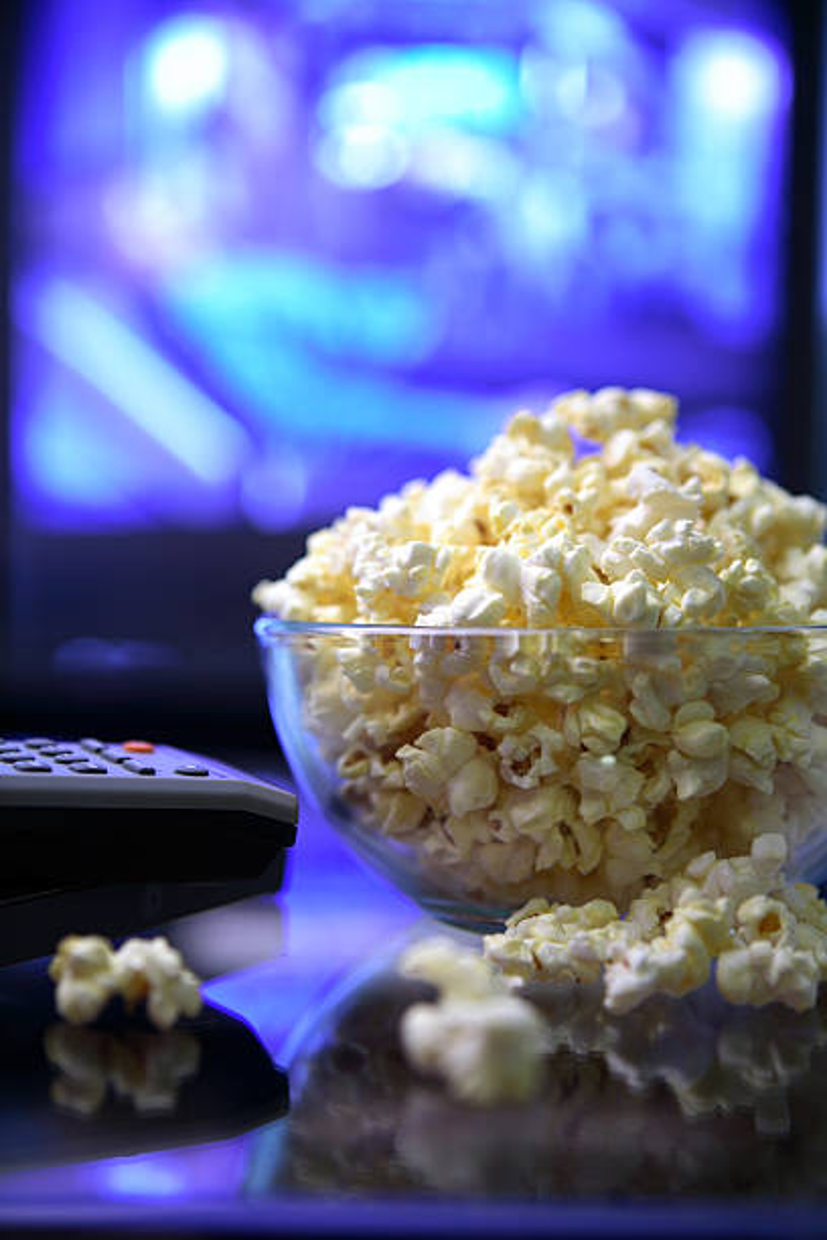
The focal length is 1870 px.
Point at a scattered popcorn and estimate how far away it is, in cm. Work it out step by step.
Position in the image: (471, 1028)
Edge pixels: (414, 947), (523, 1099)
Size in pixels = √((523 − 414)² + (1099 − 947)²) = 187 px
Physical size ≈ 4.0 cm
Depth = focal length × physical size / size in pixels = 1870 × 4.0 / 187 = 40.0 cm
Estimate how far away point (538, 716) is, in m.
0.473
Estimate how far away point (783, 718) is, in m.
0.480
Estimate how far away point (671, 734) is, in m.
0.471
